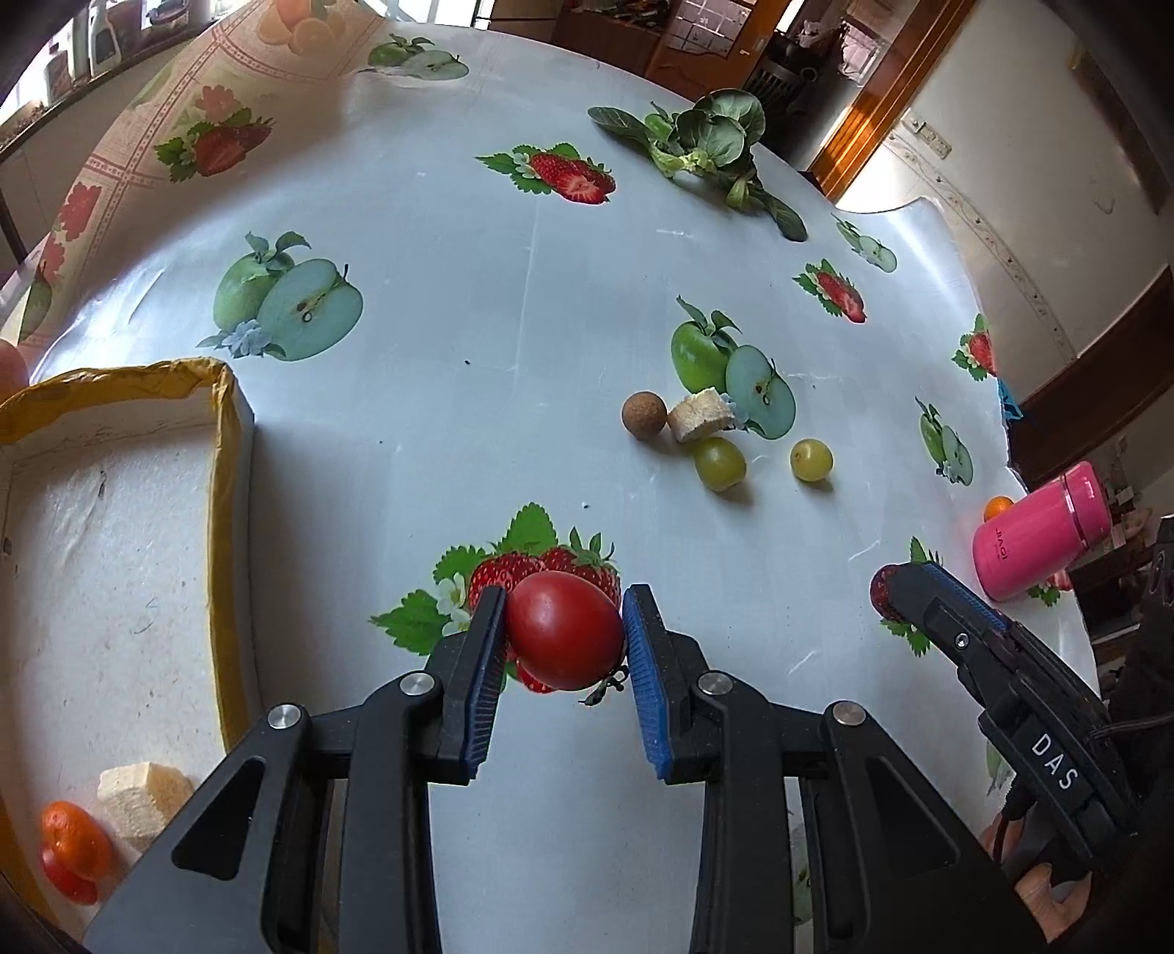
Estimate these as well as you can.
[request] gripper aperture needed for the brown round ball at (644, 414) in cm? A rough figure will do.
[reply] The real width of the brown round ball at (644, 414) is roughly 2 cm.
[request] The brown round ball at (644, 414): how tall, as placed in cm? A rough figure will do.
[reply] The brown round ball at (644, 414) rises 2 cm from the work surface.
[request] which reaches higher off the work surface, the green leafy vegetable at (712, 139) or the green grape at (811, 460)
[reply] Of the green leafy vegetable at (712, 139) and the green grape at (811, 460), the green leafy vegetable is taller.
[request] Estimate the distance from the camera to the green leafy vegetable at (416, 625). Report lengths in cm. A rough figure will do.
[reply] In camera coordinates, the green leafy vegetable at (416, 625) has a depth of 15 cm.
